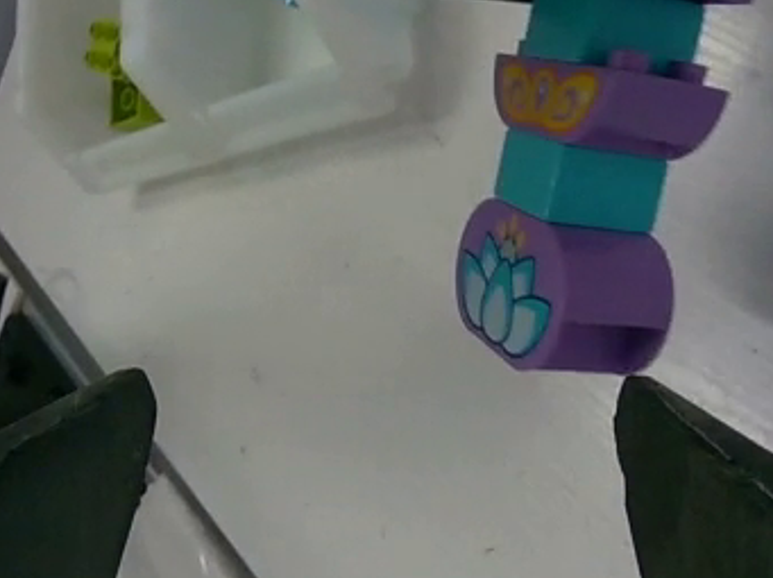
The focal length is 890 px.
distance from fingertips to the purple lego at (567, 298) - 76 mm
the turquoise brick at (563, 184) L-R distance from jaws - right by 41 mm
